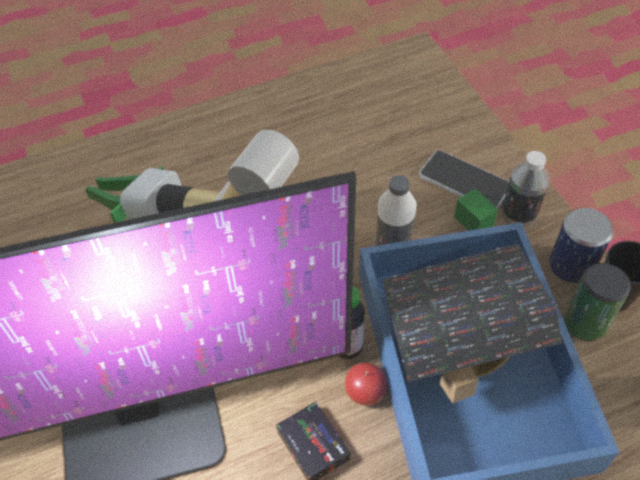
Determine whether the box at x=313, y=442 is positioned at a distance of less than 79 cm from the camera.
A: Yes
B: No
Answer: B: No
Determine whether the monitor at x=170, y=323 is positioned at a distance of less than 160 cm from the camera.
A: No
B: Yes
Answer: B: Yes
Determine whether the can at x=596, y=301 is positioned at a distance of less than 300 cm from the camera.
A: Yes
B: No
Answer: A: Yes
